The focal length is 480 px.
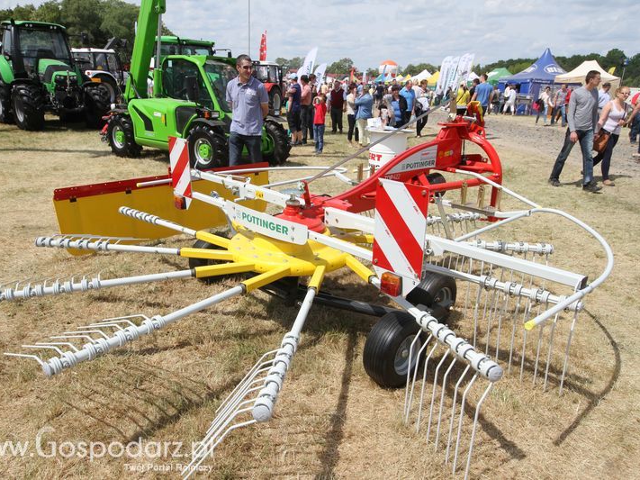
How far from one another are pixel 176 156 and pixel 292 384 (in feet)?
7.38

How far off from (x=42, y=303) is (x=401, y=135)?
5403 mm

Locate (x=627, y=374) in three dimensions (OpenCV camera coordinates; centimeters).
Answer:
(204, 89, 321)

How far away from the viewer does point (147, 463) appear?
2276mm

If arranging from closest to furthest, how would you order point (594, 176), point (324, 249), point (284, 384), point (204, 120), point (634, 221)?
point (284, 384) → point (324, 249) → point (634, 221) → point (204, 120) → point (594, 176)

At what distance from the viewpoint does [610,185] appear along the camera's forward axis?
875cm

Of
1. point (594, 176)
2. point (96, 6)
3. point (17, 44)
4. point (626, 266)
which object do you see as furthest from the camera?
point (96, 6)

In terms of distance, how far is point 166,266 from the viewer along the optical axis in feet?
14.7

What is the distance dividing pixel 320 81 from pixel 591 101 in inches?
713

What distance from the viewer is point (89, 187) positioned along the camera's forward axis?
4.24m

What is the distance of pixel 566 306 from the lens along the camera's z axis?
2.36 m

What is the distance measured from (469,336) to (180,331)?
6.90 ft

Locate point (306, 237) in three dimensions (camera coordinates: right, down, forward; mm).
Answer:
(-87, -17, 3048)

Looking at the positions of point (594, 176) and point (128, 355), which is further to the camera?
point (594, 176)

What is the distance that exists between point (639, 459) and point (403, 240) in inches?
64.6

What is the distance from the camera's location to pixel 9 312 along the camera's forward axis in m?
3.51

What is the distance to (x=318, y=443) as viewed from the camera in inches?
96.4

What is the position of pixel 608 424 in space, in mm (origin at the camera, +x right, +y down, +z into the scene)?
(1614, 1035, 2719)

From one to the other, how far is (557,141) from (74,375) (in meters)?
16.0

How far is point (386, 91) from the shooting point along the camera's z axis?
2370 centimetres

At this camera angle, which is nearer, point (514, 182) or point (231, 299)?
point (231, 299)

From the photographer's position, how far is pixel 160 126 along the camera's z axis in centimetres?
859

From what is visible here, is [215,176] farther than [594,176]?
No
